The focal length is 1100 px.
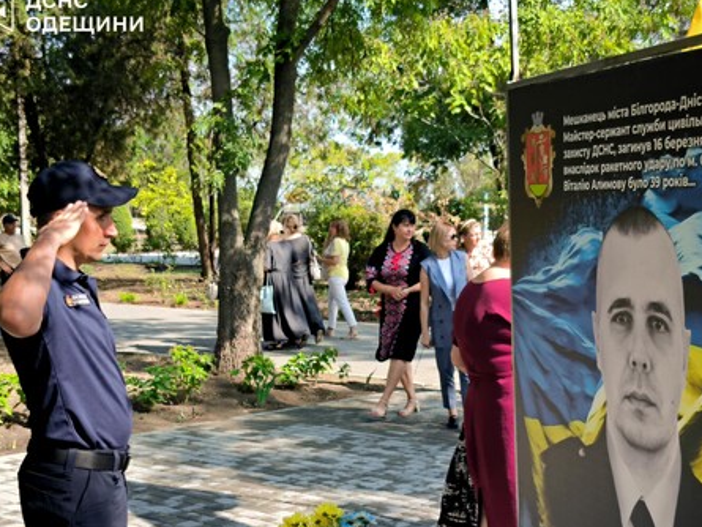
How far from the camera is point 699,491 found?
2867mm

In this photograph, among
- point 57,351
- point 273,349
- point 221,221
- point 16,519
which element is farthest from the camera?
point 273,349

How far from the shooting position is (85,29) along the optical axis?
25243 mm

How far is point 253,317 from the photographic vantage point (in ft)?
39.8

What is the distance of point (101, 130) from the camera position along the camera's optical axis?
27737 millimetres

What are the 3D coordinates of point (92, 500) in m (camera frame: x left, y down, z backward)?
(0.82, 0.76, -3.55)

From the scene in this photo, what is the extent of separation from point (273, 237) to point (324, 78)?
4.06 metres

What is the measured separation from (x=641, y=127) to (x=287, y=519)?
2.88 metres

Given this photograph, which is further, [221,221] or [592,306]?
[221,221]

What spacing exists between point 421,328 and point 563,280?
19.3 feet

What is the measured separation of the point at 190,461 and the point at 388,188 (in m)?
20.0

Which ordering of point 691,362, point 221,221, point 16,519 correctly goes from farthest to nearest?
1. point 221,221
2. point 16,519
3. point 691,362

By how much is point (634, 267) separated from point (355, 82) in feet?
33.2

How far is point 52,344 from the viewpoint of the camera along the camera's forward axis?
3.52 meters

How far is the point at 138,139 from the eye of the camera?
30.5 metres

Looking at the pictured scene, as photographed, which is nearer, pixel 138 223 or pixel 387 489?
pixel 387 489

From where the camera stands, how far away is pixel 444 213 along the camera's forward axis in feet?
69.2

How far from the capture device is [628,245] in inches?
124

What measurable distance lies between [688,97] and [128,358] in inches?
472

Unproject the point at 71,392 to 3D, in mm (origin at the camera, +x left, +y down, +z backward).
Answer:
(887, 409, -3547)

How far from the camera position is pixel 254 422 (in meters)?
10.2

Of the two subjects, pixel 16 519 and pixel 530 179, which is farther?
pixel 16 519

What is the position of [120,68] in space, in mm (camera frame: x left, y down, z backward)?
(5603, -4744, -27177)
